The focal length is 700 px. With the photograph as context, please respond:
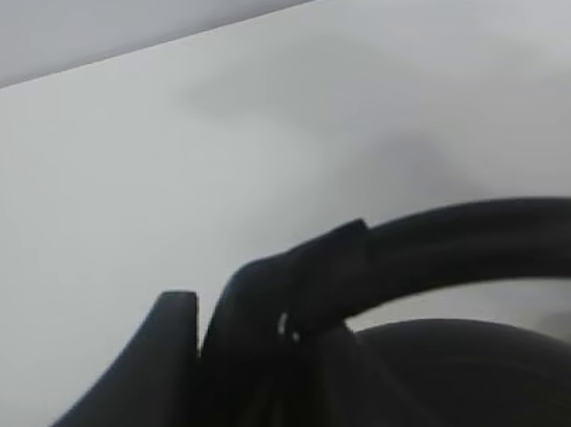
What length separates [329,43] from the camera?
0.424 meters

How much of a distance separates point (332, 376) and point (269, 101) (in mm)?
306

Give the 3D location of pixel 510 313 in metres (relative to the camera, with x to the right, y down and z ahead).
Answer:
(0.085, 0.038, 0.280)

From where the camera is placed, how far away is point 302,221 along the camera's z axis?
0.319 metres

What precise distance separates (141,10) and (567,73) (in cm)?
24.5

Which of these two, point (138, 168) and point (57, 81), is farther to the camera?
point (57, 81)

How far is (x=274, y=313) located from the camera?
9.6 cm

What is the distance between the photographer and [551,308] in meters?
0.281

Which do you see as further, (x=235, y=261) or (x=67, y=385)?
(x=235, y=261)

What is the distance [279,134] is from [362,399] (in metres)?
0.286

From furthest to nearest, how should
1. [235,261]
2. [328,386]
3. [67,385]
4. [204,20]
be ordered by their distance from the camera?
1. [204,20]
2. [235,261]
3. [67,385]
4. [328,386]

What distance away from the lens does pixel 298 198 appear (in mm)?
329

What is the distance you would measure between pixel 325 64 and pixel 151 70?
0.103 meters

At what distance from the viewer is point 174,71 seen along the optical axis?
0.408 metres

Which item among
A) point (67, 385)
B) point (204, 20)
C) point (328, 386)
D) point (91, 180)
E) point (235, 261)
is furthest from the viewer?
point (204, 20)

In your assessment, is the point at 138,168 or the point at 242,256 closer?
the point at 242,256

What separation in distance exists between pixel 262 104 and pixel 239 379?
0.296m

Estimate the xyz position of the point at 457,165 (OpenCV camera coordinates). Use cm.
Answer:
(8.2, -2.3, 34.1)

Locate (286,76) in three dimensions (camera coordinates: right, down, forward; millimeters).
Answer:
(1, -79, 401)

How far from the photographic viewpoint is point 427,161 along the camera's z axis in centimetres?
34.4

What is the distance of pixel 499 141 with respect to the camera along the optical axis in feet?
1.156

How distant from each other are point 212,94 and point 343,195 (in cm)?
10.8

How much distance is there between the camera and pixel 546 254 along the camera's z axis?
87mm
